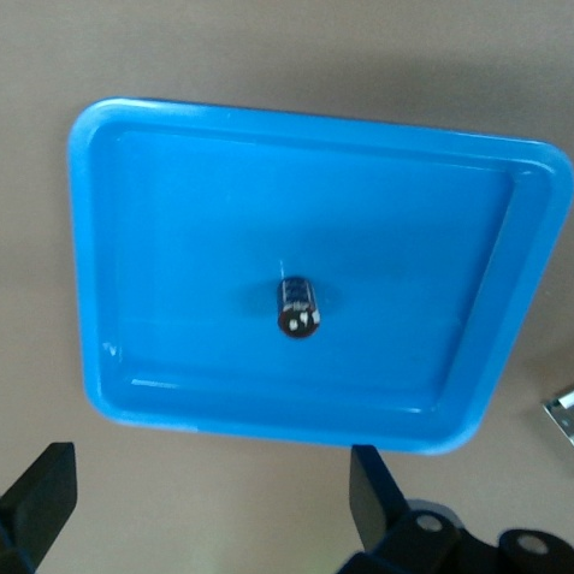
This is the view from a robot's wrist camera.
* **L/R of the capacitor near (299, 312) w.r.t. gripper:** Right
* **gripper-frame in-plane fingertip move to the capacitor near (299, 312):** 5.0 centimeters right, then 3.5 centimeters up
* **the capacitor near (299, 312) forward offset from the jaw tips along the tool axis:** 16.8 centimeters
